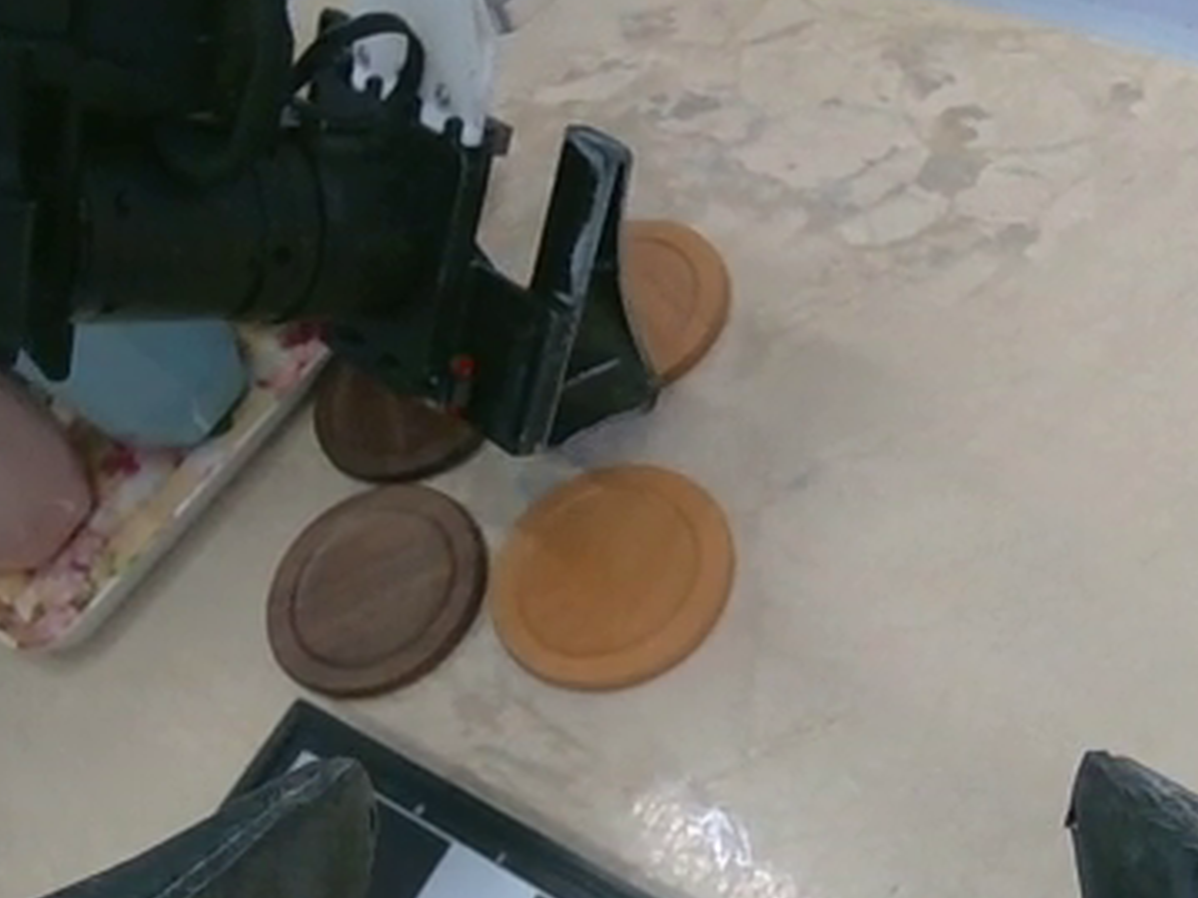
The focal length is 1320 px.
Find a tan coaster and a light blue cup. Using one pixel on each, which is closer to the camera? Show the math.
Tan coaster: pixel (615, 572), depth ≈ 47.1 cm
Light blue cup: pixel (161, 382), depth ≈ 51.9 cm
Depths: 47.1 < 51.9
Closer: tan coaster
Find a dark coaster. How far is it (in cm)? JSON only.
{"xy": [385, 438], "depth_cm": 52.9}
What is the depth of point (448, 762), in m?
0.46
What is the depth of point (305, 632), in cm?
49.5
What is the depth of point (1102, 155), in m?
0.51
